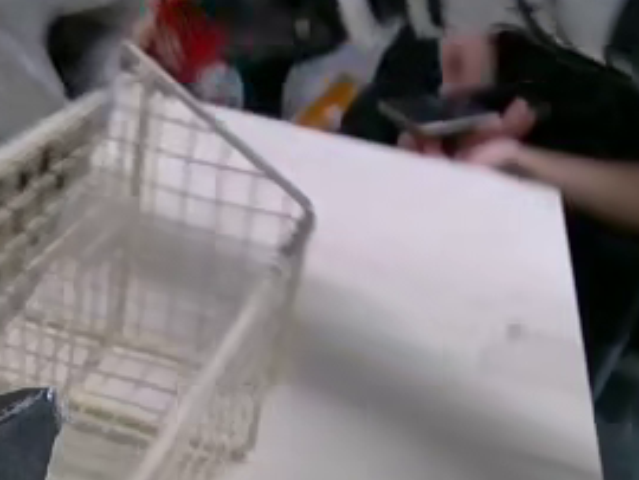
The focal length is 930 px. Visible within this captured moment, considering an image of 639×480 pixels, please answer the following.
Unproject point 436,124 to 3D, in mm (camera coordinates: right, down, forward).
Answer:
(113, -111, 929)

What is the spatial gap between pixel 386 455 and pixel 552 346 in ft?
0.515

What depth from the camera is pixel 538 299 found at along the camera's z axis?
0.559 m

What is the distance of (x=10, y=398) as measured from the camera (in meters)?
0.094

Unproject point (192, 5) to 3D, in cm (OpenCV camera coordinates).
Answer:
(-6.1, -11.1, 45.7)

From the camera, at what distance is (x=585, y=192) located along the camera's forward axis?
36.89 inches

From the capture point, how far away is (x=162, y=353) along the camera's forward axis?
0.401m

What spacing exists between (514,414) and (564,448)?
0.095 ft

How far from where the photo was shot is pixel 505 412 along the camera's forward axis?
43.7cm

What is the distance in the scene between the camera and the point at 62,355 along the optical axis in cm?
38.1

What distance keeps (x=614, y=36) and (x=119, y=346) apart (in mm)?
236

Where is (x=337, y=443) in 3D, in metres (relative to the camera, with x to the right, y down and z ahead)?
(0.007, 0.086, 0.389)

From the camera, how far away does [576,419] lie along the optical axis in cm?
44.5

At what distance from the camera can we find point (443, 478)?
1.256 ft

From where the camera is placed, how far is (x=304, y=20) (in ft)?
1.463
